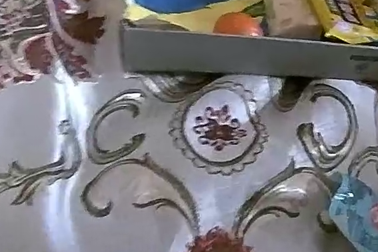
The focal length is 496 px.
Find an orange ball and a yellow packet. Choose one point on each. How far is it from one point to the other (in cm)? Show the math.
Orange ball: pixel (238, 24), depth ≈ 33.5 cm
Yellow packet: pixel (342, 3), depth ≈ 35.5 cm
Offset in the image plane ≈ 8.2 cm
Depth offset = 35.5 − 33.5 = 2.0 cm
Distance = √(offset in the image plane² + depth offset²) = √(8.2² + 2.0²) = 8.4 cm
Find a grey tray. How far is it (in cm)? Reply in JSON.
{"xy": [285, 63], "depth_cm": 34.3}
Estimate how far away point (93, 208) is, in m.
0.28
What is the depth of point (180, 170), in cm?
28.9
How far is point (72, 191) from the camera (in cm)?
27.9
